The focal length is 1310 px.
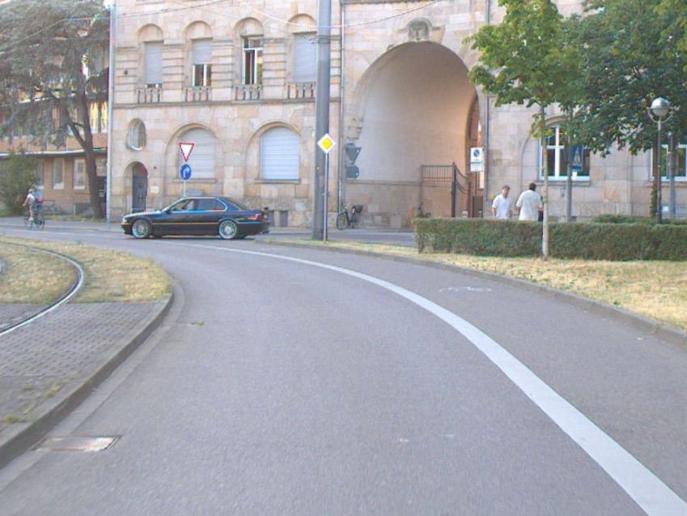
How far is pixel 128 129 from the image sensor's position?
64.5m

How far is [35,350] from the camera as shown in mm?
15420

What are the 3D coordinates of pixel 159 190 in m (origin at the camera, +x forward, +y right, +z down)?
(63.42, -8.76, -3.08)

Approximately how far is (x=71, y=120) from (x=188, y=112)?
665 cm

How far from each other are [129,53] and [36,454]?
5713cm

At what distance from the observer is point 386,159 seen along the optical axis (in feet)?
199

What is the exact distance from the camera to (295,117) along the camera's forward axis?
5909cm

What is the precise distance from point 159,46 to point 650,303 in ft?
155

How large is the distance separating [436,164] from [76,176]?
25.4 meters

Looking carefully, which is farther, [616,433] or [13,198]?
[13,198]

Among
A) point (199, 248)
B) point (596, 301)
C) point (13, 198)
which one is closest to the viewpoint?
point (596, 301)

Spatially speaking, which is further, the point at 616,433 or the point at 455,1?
the point at 455,1

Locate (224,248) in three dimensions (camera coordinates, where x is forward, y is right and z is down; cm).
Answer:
(4352, -388, -32)

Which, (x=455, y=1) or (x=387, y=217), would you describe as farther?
(x=387, y=217)

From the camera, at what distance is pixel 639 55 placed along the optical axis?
2817cm

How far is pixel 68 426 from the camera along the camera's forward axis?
997cm

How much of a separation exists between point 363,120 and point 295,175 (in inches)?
162

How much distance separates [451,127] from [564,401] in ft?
179

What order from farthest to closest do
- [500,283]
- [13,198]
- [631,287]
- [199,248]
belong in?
[13,198] > [199,248] > [500,283] > [631,287]

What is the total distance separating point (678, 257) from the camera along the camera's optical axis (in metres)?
25.8

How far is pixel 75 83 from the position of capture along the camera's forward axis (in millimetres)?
66077

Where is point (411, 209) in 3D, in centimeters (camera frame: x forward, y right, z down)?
(6251, 325, -223)

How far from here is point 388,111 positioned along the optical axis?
198 ft
